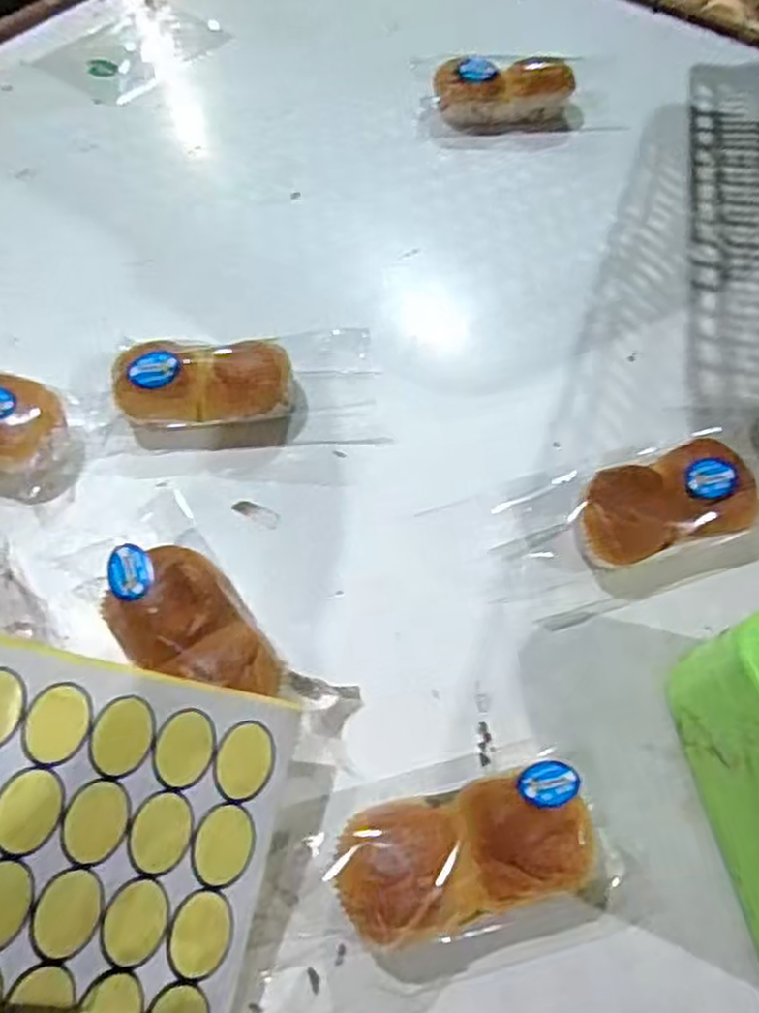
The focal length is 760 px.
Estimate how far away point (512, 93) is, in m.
0.81
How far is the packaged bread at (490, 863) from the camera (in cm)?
43.0
